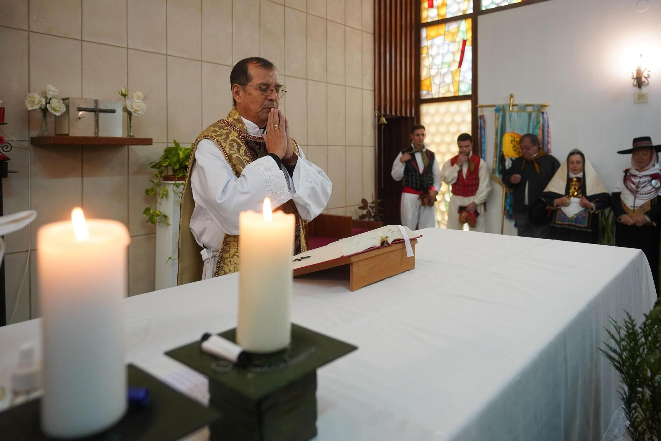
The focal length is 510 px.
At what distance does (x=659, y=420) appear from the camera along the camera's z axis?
116 centimetres

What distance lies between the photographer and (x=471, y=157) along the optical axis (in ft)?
21.5

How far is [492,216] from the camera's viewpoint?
268 inches

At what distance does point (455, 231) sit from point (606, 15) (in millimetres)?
4684

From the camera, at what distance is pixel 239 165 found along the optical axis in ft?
7.44

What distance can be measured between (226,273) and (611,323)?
1493 millimetres

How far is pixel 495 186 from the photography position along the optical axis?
6.77 metres

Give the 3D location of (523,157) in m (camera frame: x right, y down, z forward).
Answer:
(2.36, -0.77, 6.24)

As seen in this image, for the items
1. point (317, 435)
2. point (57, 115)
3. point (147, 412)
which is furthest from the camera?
point (57, 115)

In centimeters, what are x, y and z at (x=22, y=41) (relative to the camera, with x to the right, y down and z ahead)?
(-214, -124, 353)

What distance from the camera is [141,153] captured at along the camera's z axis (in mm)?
4223

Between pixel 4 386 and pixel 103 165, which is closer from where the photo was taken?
pixel 4 386

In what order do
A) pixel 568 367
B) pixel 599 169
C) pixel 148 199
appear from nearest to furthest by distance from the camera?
pixel 568 367, pixel 148 199, pixel 599 169

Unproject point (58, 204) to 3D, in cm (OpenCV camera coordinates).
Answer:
(-200, -12, 375)

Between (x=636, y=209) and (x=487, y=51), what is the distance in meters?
2.78

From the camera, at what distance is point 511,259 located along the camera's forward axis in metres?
1.91

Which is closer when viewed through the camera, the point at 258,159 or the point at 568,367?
the point at 568,367

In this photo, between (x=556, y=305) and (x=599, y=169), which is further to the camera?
(x=599, y=169)

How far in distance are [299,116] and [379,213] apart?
6.86 ft

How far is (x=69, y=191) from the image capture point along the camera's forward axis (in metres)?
3.80

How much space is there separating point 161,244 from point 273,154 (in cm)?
243

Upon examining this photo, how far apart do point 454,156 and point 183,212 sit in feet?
16.8

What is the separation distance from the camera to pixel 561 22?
6.12 meters
